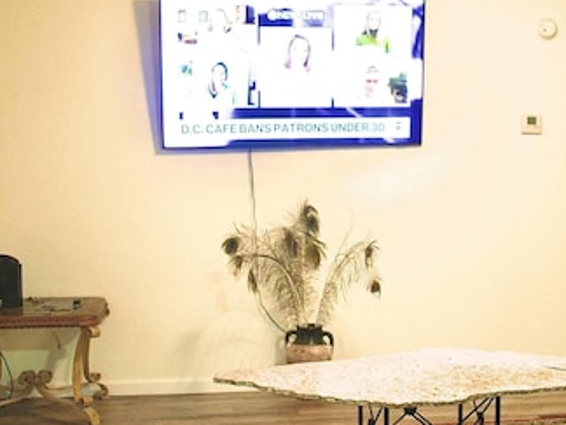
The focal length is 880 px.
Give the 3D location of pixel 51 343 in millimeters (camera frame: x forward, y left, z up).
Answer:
(5075, 1275, -728)

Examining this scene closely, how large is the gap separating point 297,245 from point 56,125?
1490 mm

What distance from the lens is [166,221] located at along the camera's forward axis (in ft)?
16.7

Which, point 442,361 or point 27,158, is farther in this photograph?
point 27,158

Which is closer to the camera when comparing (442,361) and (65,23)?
(442,361)

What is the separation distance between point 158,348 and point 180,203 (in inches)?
32.7

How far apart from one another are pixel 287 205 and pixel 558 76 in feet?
5.98

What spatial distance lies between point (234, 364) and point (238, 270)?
542mm

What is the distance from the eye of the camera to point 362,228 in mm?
5141

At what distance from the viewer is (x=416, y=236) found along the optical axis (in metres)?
5.16

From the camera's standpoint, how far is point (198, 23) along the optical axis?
482 centimetres

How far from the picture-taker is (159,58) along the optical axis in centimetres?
491

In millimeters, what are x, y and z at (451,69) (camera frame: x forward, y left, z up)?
(5140, -997, 849)

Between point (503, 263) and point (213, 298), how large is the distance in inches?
68.2

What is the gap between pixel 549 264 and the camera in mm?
5241

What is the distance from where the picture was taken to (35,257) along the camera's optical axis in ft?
16.6

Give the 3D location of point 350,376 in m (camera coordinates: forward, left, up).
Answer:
(3.31, -0.25, -0.62)

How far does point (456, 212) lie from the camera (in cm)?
517

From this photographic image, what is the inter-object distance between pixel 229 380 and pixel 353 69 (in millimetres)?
2198

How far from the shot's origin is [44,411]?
15.7 feet

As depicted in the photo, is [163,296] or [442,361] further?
[163,296]
